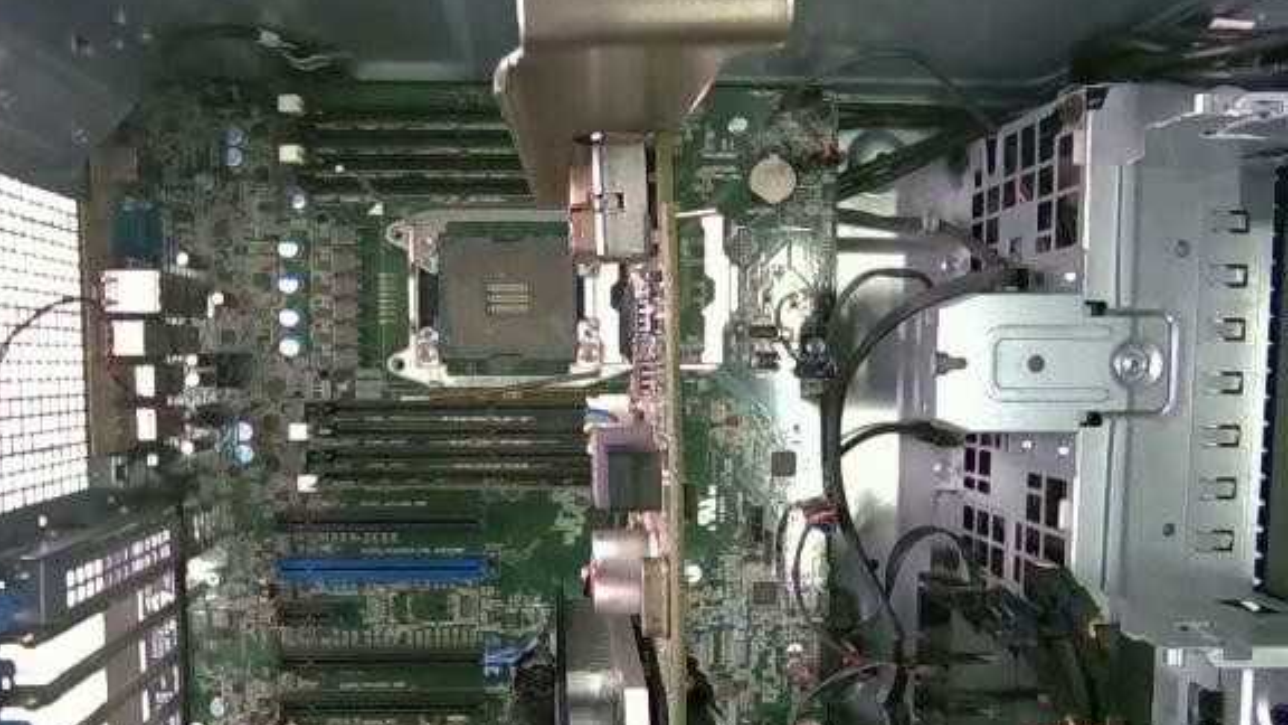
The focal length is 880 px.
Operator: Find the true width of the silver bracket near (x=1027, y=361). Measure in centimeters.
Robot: 4.8cm
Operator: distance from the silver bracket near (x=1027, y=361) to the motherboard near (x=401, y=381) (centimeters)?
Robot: 24.5cm
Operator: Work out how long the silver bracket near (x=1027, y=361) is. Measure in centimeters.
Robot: 8.4cm
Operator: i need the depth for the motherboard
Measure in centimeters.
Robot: 38.1cm
